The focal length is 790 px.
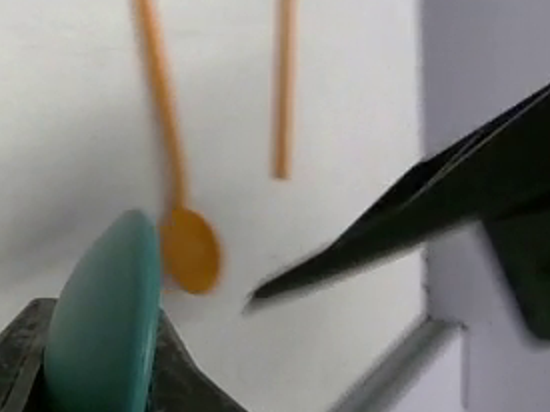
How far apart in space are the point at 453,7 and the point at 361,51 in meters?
0.179

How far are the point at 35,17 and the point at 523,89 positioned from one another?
0.493 metres

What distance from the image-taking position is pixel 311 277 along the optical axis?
0.629ft

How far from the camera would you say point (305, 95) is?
503mm

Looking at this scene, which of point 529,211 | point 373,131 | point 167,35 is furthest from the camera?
point 373,131

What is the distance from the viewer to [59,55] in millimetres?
324

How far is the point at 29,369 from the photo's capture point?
0.337 ft

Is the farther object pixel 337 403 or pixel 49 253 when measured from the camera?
pixel 337 403

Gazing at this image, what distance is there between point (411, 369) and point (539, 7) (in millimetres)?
313

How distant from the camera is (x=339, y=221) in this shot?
0.561m

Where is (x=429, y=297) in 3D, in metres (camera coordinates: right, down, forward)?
(0.147, 0.090, 0.807)

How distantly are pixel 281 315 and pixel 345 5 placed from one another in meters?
0.207

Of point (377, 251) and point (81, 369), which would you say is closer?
point (81, 369)

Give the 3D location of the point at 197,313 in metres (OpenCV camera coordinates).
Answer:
(-0.043, 0.058, 0.428)

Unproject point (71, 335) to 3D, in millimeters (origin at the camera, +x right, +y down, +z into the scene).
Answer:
(-28, 18, 106)

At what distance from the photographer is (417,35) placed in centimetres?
63.7

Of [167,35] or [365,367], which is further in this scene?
[365,367]

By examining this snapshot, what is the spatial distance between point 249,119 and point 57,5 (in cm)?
15.6

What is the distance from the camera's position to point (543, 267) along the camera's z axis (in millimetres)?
223

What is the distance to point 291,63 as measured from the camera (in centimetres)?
48.5

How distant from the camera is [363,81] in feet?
1.863

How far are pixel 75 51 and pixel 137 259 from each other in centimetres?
24.3

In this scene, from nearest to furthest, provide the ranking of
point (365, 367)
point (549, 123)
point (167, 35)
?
point (549, 123)
point (167, 35)
point (365, 367)
